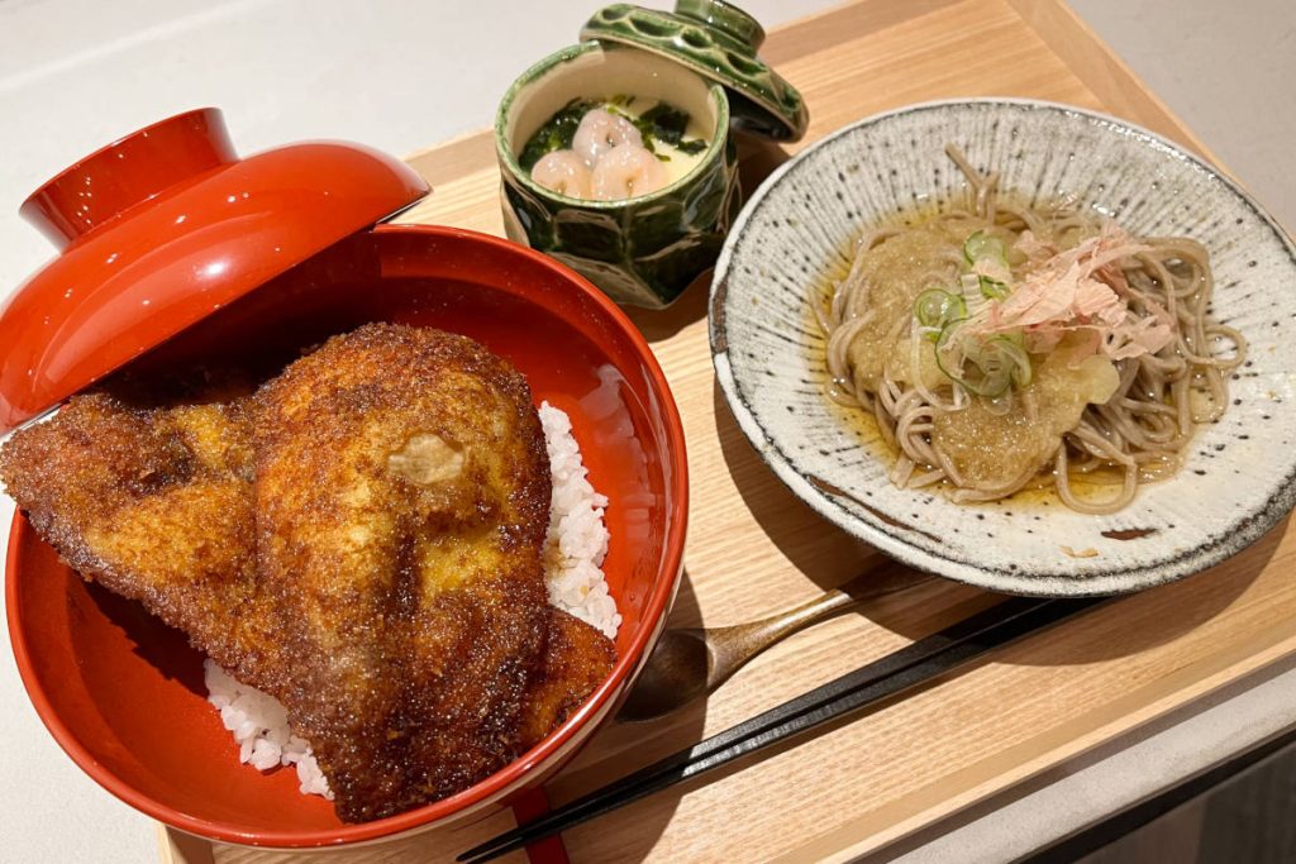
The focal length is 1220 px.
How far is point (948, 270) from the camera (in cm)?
46.0
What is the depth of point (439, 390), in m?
0.356
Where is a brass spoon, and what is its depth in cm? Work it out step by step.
Position in the image: (739, 644)
Opposite edges: (616, 714), (930, 577)
Size in pixels = sqrt((930 - 616)^2 + (714 - 577)^2) = 343 px
Physical size ≈ 11.0 cm
Depth = focal length * physical size / size in pixels = 1220 * 11.0 / 343 = 39.1 cm
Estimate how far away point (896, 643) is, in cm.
40.0
